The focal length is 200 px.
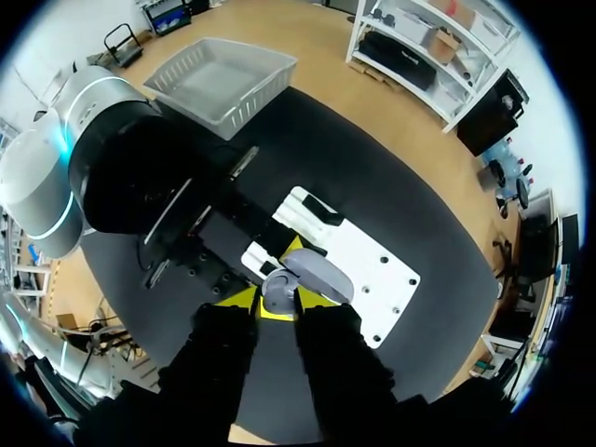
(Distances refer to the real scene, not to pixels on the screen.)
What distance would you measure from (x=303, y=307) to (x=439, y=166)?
1714 millimetres

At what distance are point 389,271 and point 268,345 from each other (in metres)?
0.24

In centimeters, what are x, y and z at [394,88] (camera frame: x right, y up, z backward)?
(99.9, 117.6, -131.1)

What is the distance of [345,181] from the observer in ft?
1.12

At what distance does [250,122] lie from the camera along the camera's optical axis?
0.37 meters

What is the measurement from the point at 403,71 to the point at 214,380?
2.05 m

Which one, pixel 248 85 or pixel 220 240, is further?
pixel 248 85

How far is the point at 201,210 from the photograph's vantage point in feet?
0.41

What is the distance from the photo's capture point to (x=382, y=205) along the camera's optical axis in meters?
0.33

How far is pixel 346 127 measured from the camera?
0.37m

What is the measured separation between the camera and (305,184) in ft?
1.12

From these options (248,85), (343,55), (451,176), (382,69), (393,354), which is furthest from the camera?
(343,55)

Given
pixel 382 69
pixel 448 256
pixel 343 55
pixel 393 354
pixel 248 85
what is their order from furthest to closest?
pixel 343 55 → pixel 382 69 → pixel 248 85 → pixel 448 256 → pixel 393 354

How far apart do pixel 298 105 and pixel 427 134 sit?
1.55 meters

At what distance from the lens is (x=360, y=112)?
50.42 inches

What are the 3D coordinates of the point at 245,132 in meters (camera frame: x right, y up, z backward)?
(-0.079, 0.170, -0.364)

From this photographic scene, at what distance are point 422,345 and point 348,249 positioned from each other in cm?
28.8

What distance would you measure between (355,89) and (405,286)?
163.1 cm

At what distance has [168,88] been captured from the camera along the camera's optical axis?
1.299 feet

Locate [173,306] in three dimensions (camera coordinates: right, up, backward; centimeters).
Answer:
(-20.2, -16.2, -29.0)

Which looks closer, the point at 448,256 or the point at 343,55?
the point at 448,256

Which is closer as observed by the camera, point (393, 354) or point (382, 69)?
point (393, 354)

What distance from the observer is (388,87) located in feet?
4.45
